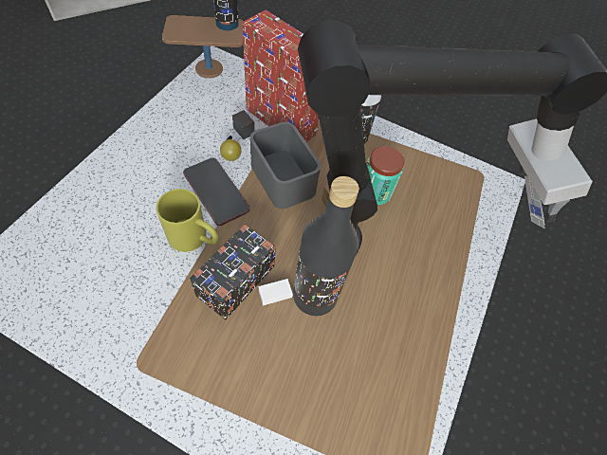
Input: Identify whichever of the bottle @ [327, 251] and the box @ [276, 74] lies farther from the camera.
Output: The box
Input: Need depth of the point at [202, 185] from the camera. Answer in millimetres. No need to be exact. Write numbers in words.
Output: Seven hundred ninety-nine millimetres
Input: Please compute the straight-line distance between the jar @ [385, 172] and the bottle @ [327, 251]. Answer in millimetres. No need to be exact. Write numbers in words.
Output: Two hundred seventy-one millimetres
